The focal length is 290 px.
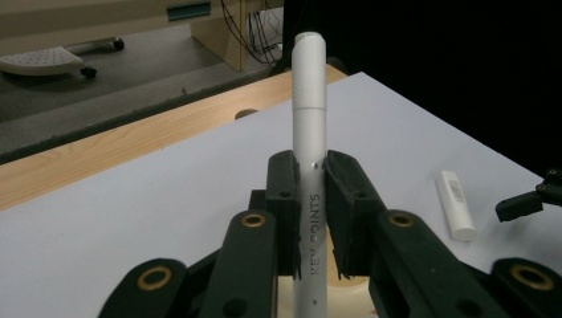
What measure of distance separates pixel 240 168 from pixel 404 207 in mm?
203

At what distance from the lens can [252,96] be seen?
0.505 m

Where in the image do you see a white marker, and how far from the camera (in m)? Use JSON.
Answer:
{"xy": [308, 119], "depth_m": 0.090}

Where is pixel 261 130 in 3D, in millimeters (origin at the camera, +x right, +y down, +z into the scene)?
(-28, -41, 412)

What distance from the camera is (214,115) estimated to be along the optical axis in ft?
1.498

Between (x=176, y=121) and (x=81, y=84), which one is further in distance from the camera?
(x=81, y=84)

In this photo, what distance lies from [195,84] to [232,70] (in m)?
0.249

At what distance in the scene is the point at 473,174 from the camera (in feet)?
1.285

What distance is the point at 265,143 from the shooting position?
0.394 metres

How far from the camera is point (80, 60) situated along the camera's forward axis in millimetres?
1441

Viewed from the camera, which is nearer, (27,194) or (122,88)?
(27,194)

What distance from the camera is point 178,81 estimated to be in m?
1.562

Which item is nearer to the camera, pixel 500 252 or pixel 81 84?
pixel 500 252

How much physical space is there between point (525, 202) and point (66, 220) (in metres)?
0.463

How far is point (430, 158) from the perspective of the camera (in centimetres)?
40.6

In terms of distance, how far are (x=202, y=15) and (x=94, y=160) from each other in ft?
4.052

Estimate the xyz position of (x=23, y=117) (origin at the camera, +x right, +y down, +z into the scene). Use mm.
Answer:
(-1139, -185, 1259)

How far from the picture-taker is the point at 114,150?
0.385m

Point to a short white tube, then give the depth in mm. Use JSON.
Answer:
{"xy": [456, 204], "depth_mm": 323}
